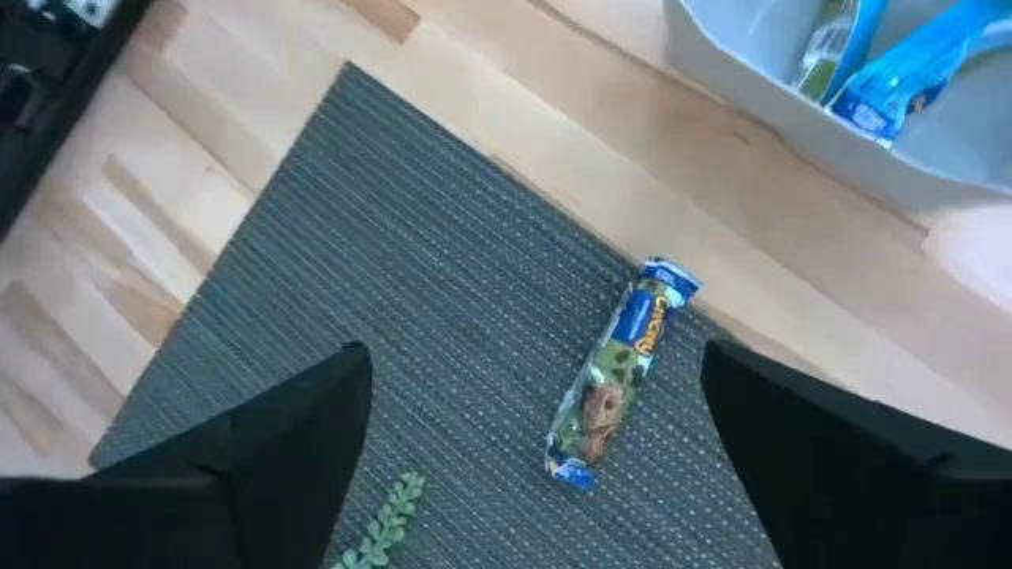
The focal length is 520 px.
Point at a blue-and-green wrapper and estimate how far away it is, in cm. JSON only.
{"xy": [598, 397], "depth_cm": 27.5}
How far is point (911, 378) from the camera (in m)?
0.26
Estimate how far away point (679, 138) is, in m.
0.29
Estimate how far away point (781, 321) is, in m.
0.28
